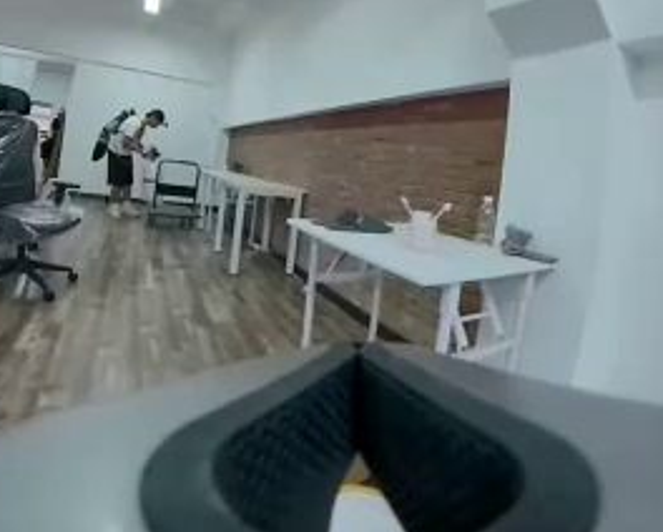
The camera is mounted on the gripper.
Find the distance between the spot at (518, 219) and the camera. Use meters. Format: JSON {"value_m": 1.256}
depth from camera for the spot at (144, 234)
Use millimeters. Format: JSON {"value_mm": 3965}
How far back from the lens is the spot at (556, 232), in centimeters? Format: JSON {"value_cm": 112.9}
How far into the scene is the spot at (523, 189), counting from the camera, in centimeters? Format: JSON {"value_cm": 122.5}
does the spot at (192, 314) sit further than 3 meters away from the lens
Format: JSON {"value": false}
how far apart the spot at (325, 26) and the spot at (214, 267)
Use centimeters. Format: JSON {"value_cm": 225.1}
